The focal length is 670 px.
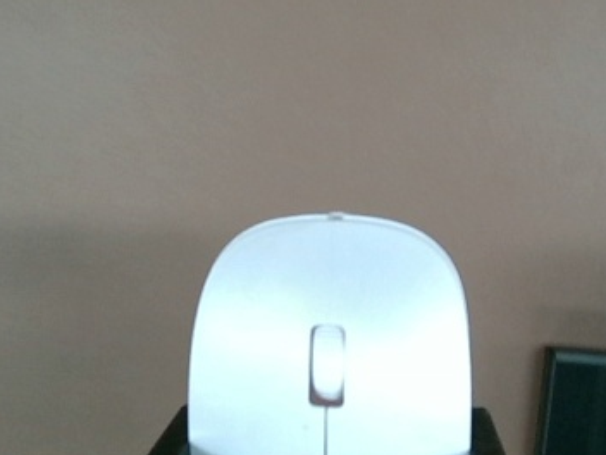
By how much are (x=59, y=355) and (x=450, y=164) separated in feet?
0.730

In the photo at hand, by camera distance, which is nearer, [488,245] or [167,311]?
[488,245]

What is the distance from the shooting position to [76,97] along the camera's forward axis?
0.346m

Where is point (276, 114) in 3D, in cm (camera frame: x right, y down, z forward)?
(-1.2, -5.6, 33.4)

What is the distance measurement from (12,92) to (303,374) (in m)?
0.279

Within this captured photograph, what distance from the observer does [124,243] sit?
1.146 ft

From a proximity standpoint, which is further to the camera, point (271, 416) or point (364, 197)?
point (364, 197)

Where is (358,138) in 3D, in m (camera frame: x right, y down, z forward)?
(0.028, -0.044, 0.329)

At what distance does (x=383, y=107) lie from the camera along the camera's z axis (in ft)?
1.071

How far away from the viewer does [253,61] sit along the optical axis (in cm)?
33.3

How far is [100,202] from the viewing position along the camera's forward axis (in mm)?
349

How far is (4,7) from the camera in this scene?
0.346 meters

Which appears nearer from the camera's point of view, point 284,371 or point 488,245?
point 284,371

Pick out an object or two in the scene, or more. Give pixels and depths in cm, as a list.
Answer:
- mouse (331,393): 13.1 cm

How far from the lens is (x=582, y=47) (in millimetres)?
311

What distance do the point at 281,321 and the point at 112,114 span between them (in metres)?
0.242

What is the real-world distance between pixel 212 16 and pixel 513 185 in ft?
0.560

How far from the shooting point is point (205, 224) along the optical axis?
1.126 feet
